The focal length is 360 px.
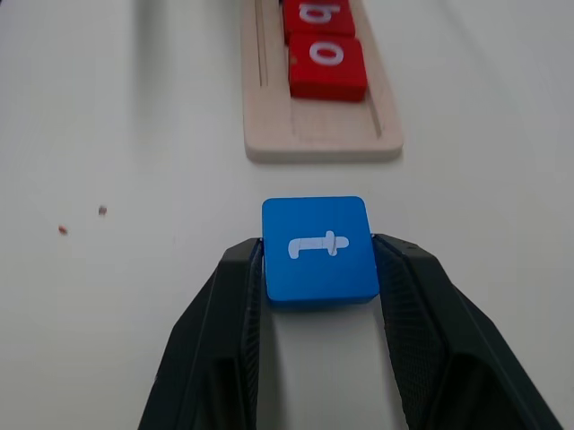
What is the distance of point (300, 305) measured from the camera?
0.093m

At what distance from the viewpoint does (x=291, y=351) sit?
0.350ft

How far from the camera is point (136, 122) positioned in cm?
14.2

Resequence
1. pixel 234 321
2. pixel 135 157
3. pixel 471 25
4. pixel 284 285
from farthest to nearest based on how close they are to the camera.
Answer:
pixel 471 25, pixel 135 157, pixel 284 285, pixel 234 321

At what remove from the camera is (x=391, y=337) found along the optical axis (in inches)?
3.45

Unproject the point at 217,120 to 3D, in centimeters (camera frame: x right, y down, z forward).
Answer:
(-2.7, -3.9, 14.5)

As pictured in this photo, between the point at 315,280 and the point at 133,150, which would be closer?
the point at 315,280

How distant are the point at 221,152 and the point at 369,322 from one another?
8.2 centimetres

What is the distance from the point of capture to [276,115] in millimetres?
142

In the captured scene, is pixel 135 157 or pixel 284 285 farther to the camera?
pixel 135 157

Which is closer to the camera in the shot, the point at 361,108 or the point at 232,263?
the point at 232,263

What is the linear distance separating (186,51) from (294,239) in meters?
0.115

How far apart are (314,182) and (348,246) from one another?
0.044 m

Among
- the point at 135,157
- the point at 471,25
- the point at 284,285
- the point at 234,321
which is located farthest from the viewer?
the point at 471,25

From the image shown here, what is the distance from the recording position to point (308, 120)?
14.3 cm

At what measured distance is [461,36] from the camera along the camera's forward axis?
0.602 feet

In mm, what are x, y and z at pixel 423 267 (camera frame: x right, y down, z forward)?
(30, 11, 75)

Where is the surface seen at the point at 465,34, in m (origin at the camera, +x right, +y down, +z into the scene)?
(0.096, -0.096, 0.185)

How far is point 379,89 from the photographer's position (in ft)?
0.500

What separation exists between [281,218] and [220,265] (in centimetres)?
2.6

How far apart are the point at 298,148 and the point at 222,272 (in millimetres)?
72

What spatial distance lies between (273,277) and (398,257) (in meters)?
0.031

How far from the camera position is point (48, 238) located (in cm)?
11.8
